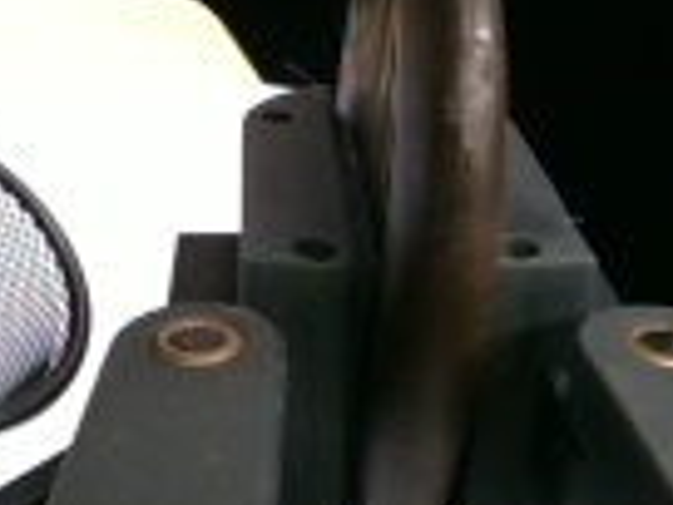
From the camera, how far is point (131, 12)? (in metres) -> About 0.616 m
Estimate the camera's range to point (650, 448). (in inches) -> About 2.6 in
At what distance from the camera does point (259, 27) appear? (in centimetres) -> About 148.8 cm
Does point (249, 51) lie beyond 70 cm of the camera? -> Yes
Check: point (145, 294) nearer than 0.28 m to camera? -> No
